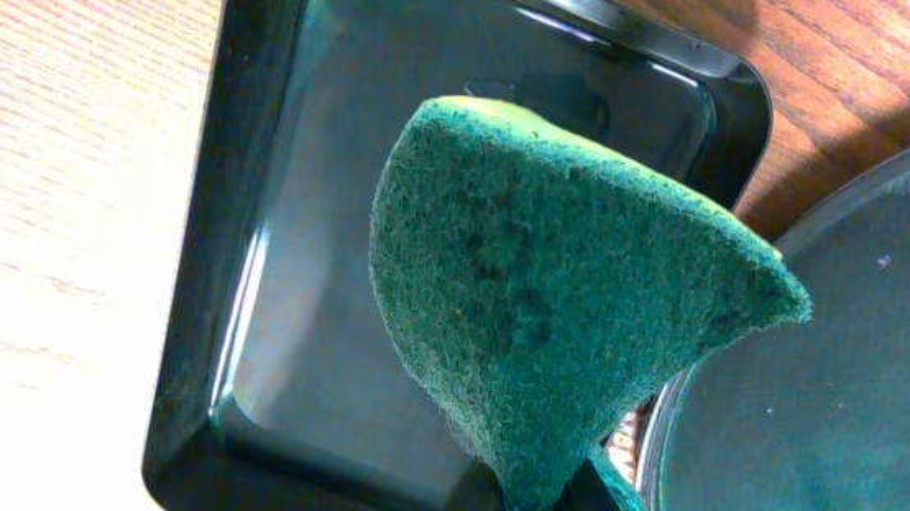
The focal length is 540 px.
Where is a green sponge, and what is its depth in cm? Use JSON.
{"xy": [542, 298], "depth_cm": 7.2}
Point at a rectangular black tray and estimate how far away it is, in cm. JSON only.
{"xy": [263, 314], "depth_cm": 25.4}
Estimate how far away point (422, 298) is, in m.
0.08
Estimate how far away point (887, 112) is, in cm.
21.9
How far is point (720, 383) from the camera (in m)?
0.25
